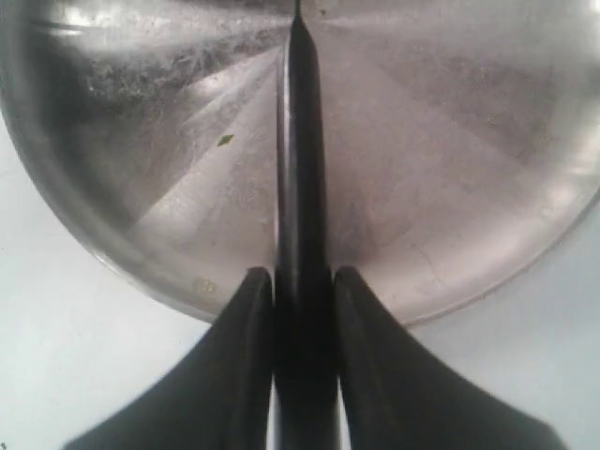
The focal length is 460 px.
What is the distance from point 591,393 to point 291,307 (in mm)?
152

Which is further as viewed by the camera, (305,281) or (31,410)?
(31,410)

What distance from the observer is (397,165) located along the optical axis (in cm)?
18.7

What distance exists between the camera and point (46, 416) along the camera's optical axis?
205mm

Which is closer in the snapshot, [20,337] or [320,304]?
[320,304]

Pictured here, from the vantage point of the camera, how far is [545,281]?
7.38 inches

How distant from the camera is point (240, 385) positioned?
0.246 ft

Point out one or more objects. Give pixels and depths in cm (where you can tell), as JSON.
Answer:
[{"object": "knife", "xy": [300, 141]}, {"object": "plate", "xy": [450, 141], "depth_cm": 18.6}]

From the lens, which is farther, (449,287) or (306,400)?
(449,287)

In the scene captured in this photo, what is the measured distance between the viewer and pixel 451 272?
177mm

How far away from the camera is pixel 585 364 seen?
183mm

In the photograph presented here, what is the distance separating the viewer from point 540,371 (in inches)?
7.23

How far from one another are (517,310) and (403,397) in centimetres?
14.0

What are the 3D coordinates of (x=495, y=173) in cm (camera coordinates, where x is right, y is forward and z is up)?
(7.7, 18.3, 1.2)

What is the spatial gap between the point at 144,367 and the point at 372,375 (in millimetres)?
157

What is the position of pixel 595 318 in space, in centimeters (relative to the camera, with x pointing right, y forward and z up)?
(11.8, 18.6, -4.6)

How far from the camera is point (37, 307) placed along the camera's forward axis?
211 mm

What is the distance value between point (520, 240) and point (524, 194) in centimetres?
1.8
